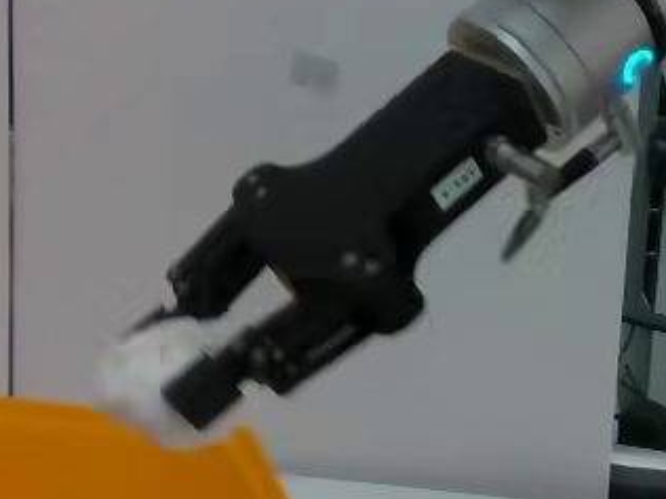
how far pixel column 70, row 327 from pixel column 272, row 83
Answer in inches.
about 8.3 inches

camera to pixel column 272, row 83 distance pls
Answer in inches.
about 31.7 inches

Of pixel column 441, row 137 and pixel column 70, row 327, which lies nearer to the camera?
pixel column 441, row 137

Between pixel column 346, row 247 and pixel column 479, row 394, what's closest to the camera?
pixel column 346, row 247

